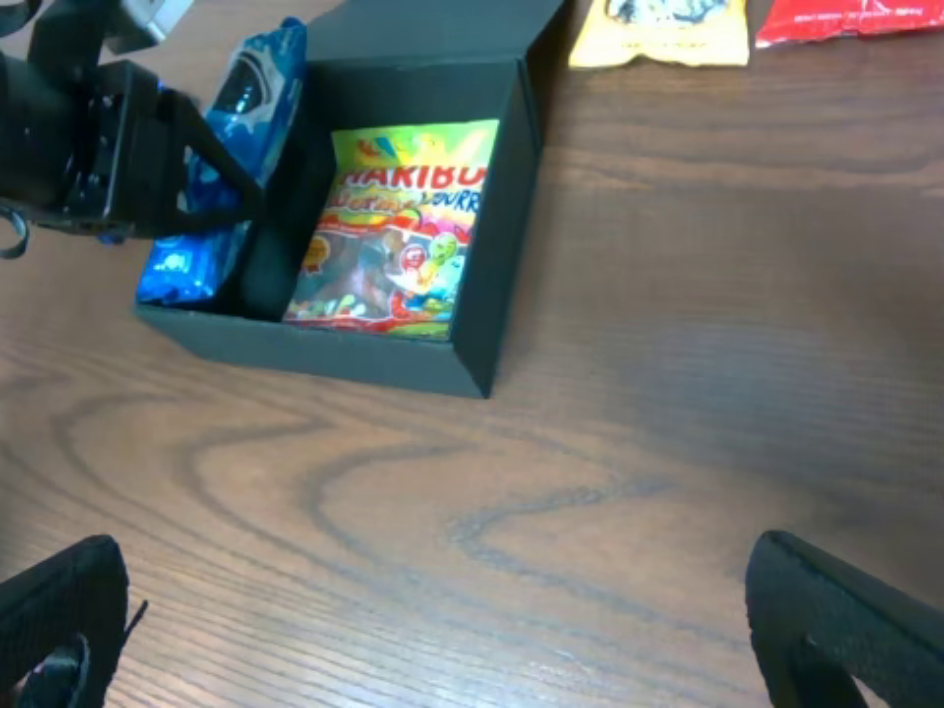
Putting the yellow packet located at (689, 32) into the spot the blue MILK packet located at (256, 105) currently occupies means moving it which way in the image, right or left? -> left
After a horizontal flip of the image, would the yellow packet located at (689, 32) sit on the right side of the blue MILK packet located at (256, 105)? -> no
